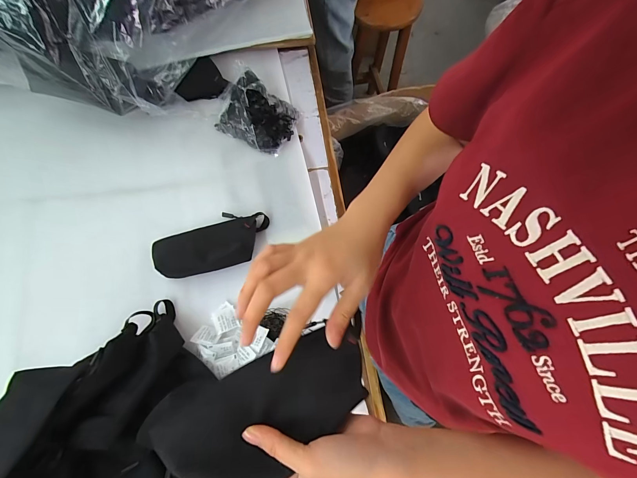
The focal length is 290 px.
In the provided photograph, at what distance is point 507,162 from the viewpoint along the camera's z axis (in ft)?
0.65

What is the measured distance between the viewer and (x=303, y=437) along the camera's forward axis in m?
0.25

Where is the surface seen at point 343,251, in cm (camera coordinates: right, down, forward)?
(2.2, 1.1, 26.0)

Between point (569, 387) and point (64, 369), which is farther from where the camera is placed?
point (64, 369)

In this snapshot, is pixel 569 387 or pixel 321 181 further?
pixel 321 181

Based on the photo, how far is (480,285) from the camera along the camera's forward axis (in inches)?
8.26

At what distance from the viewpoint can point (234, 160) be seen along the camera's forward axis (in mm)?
603

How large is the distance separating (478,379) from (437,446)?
78 mm

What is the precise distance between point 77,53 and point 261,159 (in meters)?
0.35

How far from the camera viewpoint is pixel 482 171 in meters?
0.21

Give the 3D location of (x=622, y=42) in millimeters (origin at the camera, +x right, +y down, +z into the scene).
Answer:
(158, -102, 153)

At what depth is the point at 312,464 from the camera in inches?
8.98

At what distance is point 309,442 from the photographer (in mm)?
245

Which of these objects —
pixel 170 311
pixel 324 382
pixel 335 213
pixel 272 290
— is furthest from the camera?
pixel 335 213

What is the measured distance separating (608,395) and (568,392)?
0.057ft

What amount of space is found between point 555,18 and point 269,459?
1.234 feet

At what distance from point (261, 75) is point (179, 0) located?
0.20 meters

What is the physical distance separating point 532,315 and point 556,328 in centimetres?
1.3

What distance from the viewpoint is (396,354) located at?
14.55 inches

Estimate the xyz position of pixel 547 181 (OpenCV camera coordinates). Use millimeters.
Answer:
(140, -35, 180)

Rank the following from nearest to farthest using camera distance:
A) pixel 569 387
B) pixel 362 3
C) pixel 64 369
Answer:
1. pixel 569 387
2. pixel 64 369
3. pixel 362 3

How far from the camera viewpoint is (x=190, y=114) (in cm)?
61.0

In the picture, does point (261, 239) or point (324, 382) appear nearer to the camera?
point (324, 382)
